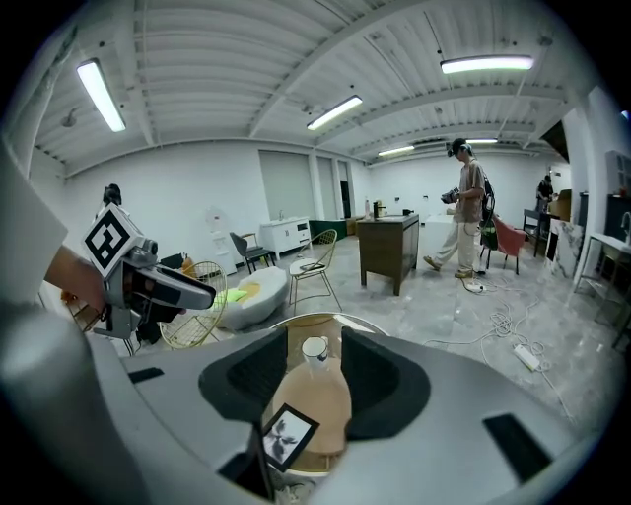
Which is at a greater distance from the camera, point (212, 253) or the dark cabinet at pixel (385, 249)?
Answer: point (212, 253)
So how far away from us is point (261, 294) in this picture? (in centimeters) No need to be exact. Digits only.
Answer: 119
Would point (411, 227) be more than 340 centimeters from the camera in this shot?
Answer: nope
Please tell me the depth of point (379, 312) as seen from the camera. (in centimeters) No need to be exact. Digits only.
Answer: 121
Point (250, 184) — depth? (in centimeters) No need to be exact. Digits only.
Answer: 283
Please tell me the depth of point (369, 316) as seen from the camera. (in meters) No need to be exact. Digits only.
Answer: 1.19
